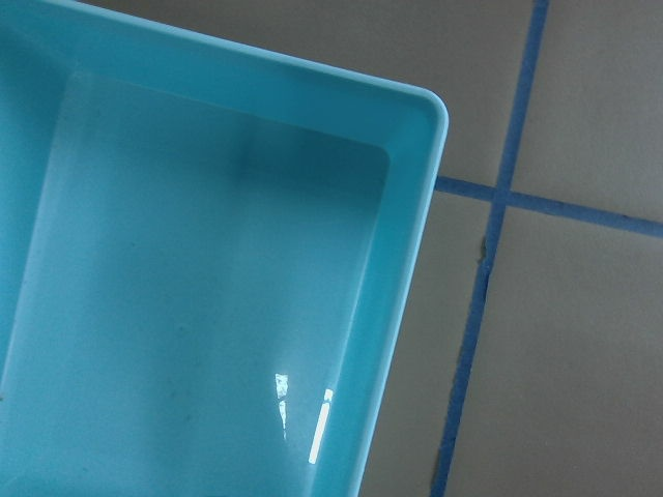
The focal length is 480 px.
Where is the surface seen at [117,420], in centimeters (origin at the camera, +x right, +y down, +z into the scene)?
(-15.7, 12.7, 34.9)

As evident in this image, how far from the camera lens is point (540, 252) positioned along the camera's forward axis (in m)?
0.360

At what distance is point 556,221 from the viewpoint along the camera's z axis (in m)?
0.361

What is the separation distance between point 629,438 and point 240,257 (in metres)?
0.318

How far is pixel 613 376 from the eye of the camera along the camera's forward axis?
0.357m

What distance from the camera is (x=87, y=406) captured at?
34.8 cm

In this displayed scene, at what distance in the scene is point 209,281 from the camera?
34.8 centimetres

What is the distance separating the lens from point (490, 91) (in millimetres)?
364

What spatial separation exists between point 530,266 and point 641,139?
13.0cm

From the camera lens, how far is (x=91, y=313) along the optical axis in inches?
13.69

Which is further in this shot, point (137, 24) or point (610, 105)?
point (610, 105)

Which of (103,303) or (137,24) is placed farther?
(103,303)

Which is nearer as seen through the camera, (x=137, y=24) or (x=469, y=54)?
(x=137, y=24)

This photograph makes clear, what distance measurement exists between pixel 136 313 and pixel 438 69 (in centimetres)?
29.0

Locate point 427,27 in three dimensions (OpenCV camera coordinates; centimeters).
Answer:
(7.2, -16.8, 36.7)

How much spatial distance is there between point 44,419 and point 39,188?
16.7 centimetres

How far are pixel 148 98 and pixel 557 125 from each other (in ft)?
1.000

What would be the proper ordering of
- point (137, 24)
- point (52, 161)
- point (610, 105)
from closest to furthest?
1. point (137, 24)
2. point (52, 161)
3. point (610, 105)

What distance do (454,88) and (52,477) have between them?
16.29 inches

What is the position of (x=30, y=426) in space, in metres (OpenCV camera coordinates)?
(-0.219, 0.130, 0.346)

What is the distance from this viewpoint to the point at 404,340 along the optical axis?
35.5 cm

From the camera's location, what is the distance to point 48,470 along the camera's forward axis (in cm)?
34.6

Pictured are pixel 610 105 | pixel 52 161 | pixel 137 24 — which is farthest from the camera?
pixel 610 105
